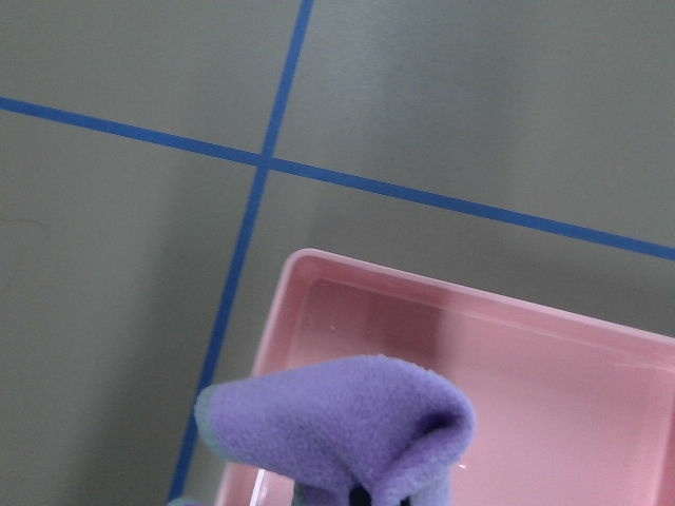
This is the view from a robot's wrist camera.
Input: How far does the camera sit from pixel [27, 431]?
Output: 37.3 centimeters.
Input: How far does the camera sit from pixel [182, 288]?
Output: 38.5 centimeters.
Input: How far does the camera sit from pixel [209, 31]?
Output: 41.0 centimeters.
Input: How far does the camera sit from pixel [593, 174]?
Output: 39.7 centimeters.
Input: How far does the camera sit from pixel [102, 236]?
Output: 39.0 centimeters.
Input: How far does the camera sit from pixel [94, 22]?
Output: 41.1 centimeters.
